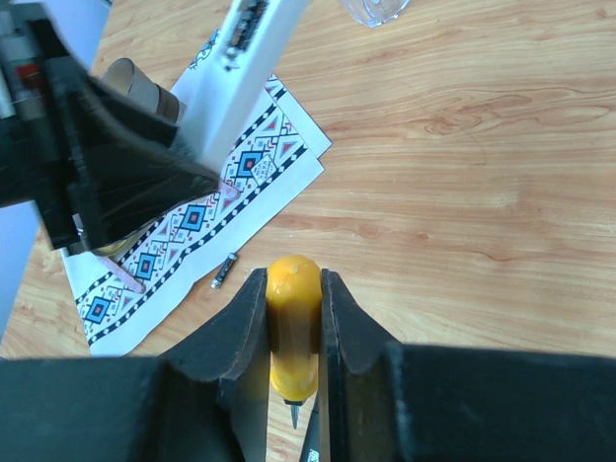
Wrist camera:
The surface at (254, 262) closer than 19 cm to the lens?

no

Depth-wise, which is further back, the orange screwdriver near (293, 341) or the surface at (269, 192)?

the surface at (269, 192)

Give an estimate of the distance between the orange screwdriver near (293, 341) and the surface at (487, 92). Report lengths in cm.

30.8 cm

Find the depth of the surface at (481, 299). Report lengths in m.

0.313 m

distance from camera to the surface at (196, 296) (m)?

0.470 m

